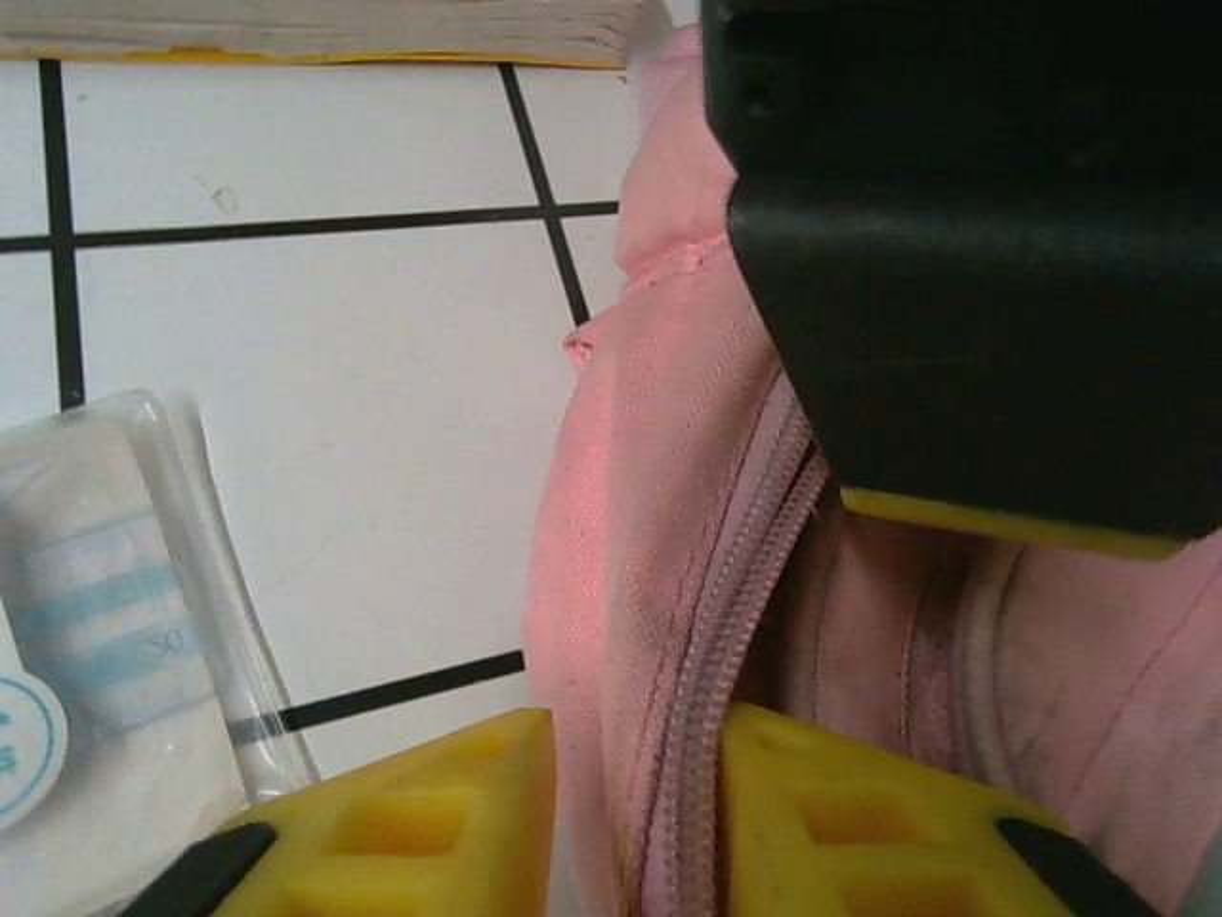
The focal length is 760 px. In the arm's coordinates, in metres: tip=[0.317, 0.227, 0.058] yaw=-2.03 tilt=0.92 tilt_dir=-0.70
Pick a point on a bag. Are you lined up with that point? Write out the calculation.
Bag: at (707, 453)
Going straight down, the gripper lands at: (627, 745)
Offset right in the picture ≈ 0.007 m
Offset up in the picture ≈ 0.034 m
Picture right, in the arm's axes = (cos(yaw), sin(yaw)) = (cos(-2.03), sin(-2.03)) = (-0.443, -0.896)
Picture up, in the arm's axes = (-sin(yaw), cos(yaw)) = (0.896, -0.443)
Move = offset right × picture right + offset up × picture up = 0.007 × (-0.443, -0.896) + 0.034 × (0.896, -0.443) = (0.027, -0.021) m
Target = tip + move = (0.317, 0.227) + (0.027, -0.021) = (0.344, 0.206) m
Distance to move = √(0.027² + (-0.021)²) = 0.034 m
Lined up (within 0.02 m)? 0.034 ≥ 0.02, so no
